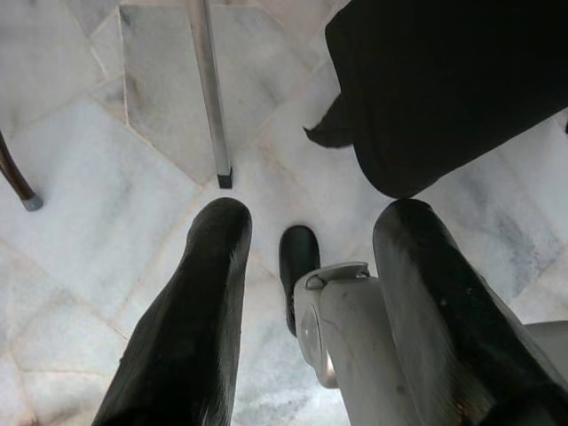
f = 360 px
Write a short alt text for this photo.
Dark gripper fingers above a pale marble-like floor
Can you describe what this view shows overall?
The camera looks down at a pale, marble-like floor made of irregular pieces. Two dark gripper fingers reach in from the bottom, with a dark rounded object and part of a grey and white device between them. A thin metal leg stands near the top, and a large black item fills much of the upper right.
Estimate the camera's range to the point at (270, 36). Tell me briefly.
Looks like 63 cm.
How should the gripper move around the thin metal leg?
Move slowly beside it and avoid bumping it, as it may be holding something up.
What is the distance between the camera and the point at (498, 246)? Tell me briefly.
Estimated at 65 cm.
